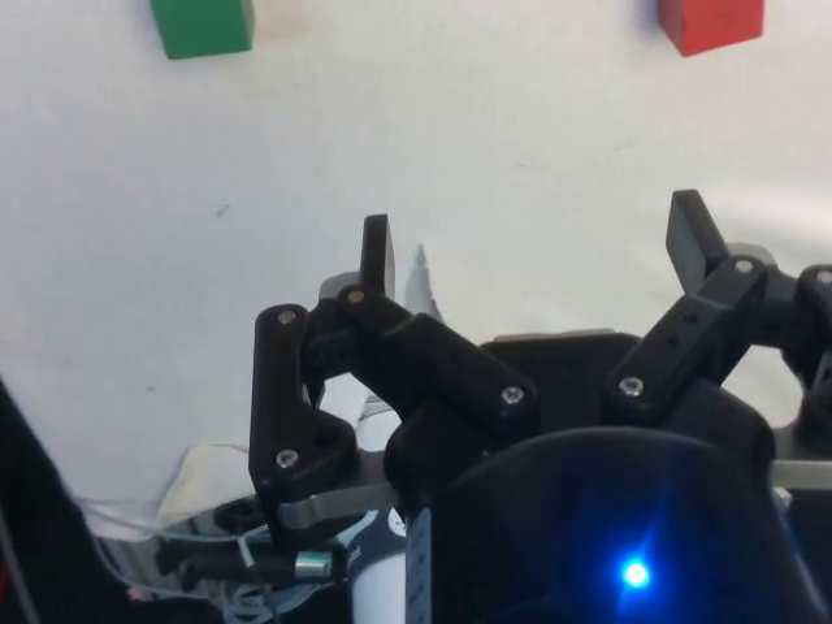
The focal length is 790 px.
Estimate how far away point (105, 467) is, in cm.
79.3
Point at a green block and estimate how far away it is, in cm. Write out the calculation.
Pixel: (202, 27)
Edge pixels: (157, 29), (254, 29)
Apparent size = 254 - 157 = 97 px
Actual size ≈ 5.2 cm
Depth = focal length · actual size / apparent size = 790 · 5.2 / 97 = 42.4 cm
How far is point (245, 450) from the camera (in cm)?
79.2
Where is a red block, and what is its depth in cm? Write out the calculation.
Pixel: (709, 22)
Edge pixels: (662, 28), (763, 28)
Apparent size = 763 - 662 = 101 px
Actual size ≈ 5.9 cm
Depth = focal length · actual size / apparent size = 790 · 5.9 / 101 = 46.1 cm
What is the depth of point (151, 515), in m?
0.856
